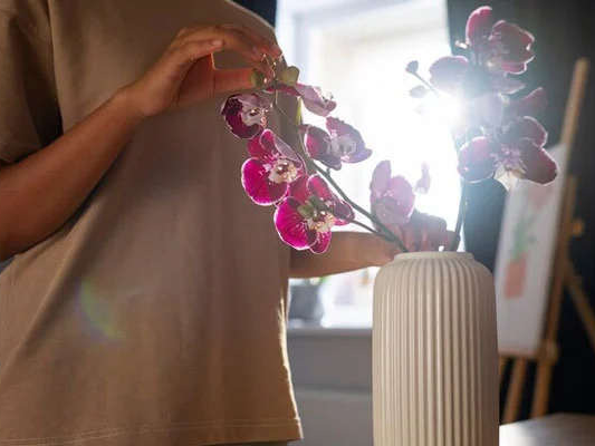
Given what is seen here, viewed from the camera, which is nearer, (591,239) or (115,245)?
(115,245)

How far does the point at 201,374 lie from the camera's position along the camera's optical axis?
0.88 metres

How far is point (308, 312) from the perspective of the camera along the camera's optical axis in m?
3.41

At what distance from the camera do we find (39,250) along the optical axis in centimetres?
89

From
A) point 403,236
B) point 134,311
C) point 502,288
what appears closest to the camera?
point 403,236

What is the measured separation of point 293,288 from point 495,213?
1.05 m

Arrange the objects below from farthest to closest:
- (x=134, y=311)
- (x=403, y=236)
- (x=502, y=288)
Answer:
(x=502, y=288), (x=134, y=311), (x=403, y=236)

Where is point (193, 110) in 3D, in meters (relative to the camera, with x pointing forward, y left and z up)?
(0.94, 0.13, 0.14)

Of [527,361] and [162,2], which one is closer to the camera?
[162,2]

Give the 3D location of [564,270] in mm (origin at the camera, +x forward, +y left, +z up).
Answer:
(2391, -808, -144)

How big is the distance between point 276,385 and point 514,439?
1.18 feet

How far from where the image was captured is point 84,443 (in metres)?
0.82

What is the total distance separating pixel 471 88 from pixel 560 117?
2.18 metres

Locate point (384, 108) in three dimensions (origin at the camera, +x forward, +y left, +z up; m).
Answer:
(3.44, -0.38, 0.50)

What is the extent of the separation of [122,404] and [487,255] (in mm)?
2184

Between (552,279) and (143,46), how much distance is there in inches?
70.7

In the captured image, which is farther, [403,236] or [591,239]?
[591,239]

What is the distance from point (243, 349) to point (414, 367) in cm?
35

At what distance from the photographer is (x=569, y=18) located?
275 cm

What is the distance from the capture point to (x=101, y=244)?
0.87 metres

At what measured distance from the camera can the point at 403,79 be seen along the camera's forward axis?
10.8 ft

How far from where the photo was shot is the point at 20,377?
82 centimetres

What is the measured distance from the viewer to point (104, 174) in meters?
0.88
